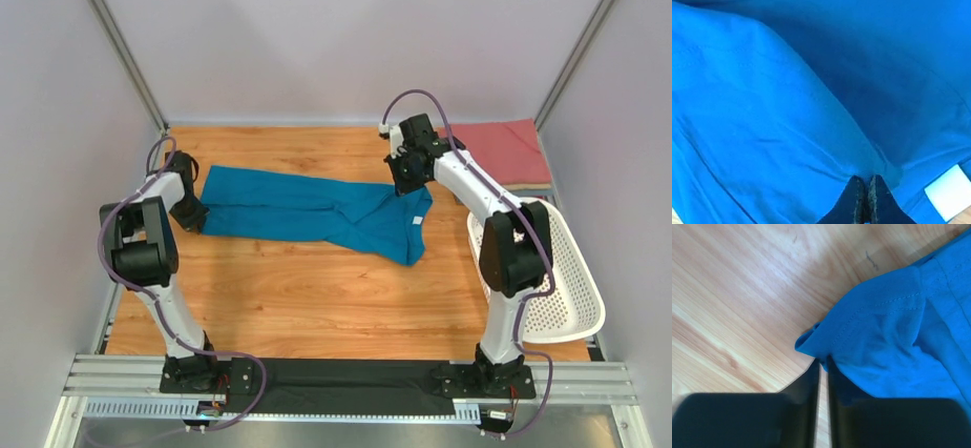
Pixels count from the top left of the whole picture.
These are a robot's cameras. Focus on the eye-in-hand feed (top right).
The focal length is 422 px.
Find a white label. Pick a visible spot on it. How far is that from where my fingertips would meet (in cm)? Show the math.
Where the fingertips would meet: at (867, 185), depth ≈ 14.9 cm
White label: at (953, 193), depth ≈ 24.4 cm
Forward = object depth − fingertip depth = 24.4 − 14.9 = 9.5 cm
Right of the fingertips ≈ 4.9 cm
Down from the fingertips ≈ 1.8 cm
Total distance = √(forward² + right² + down²) = √(9.5² + 4.9² + 1.8²) = 10.8 cm
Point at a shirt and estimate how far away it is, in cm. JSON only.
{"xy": [777, 33], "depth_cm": 22.6}
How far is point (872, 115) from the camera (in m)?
0.236
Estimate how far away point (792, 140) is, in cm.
23.3
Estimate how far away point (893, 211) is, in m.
0.109
